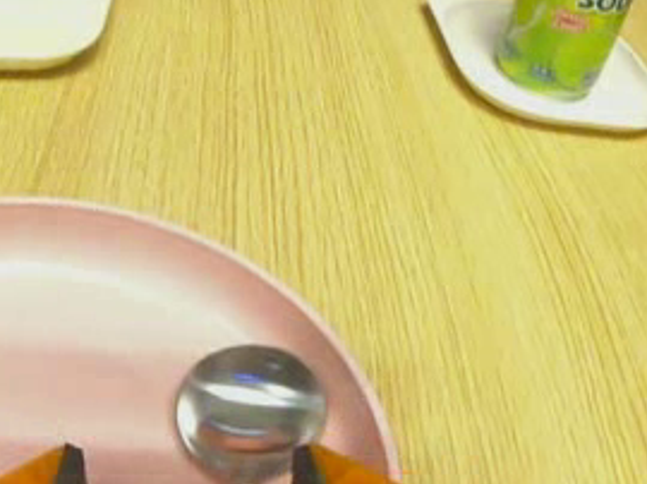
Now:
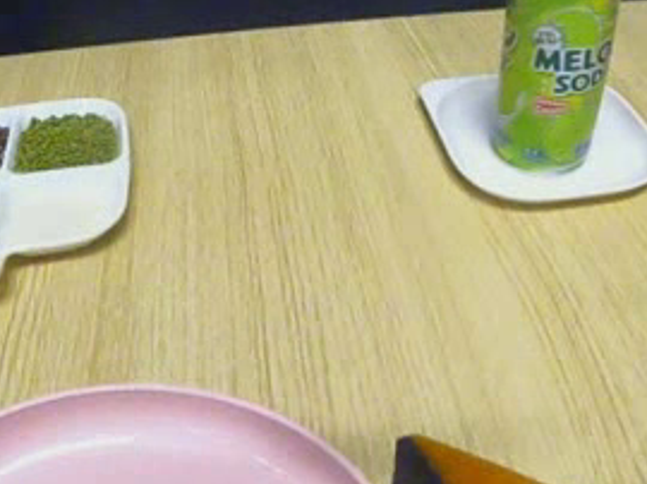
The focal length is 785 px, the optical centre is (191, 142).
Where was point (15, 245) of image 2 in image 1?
out of view
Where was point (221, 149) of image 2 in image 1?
[209, 7]
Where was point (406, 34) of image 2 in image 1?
out of view
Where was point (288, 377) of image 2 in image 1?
[254, 238]
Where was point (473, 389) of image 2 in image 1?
[460, 287]
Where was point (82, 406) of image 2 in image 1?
[14, 222]
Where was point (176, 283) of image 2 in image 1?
[138, 126]
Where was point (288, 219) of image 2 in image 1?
[271, 86]
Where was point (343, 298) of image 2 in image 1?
[324, 169]
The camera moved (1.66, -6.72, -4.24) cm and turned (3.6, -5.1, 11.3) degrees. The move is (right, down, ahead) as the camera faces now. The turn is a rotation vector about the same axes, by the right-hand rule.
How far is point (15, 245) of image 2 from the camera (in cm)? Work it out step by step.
Match in image 1: out of view, so can't triangulate
Estimated depth ≈ 40.6 cm
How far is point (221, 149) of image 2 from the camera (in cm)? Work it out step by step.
Match in image 1: (209, 7)
Lens distortion: too large to triangulate
Estimated depth ≈ 49.9 cm
